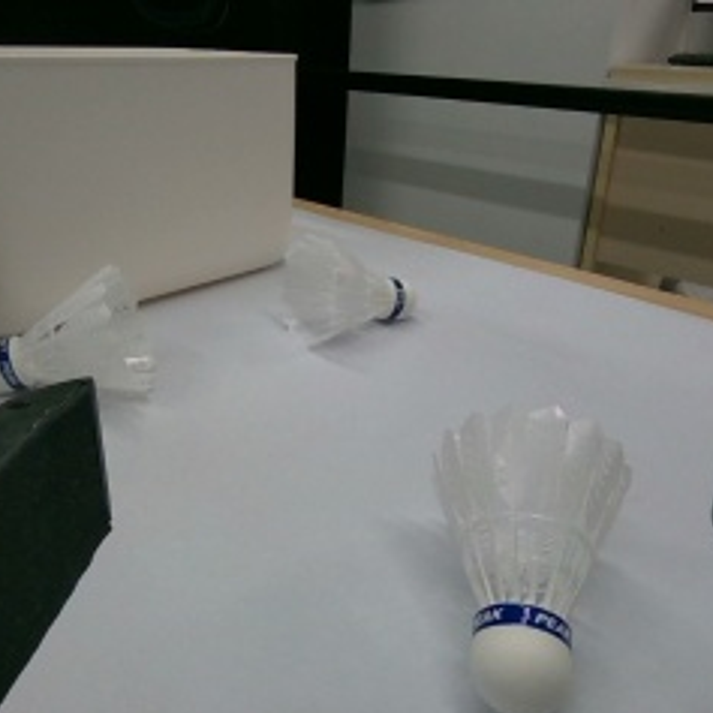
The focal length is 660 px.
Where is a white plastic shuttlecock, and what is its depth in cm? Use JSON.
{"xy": [530, 467], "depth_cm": 19.1}
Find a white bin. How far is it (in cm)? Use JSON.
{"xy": [82, 157], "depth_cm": 35.3}
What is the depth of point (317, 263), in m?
0.377
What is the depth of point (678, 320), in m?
0.418
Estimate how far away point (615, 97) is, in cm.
105.0
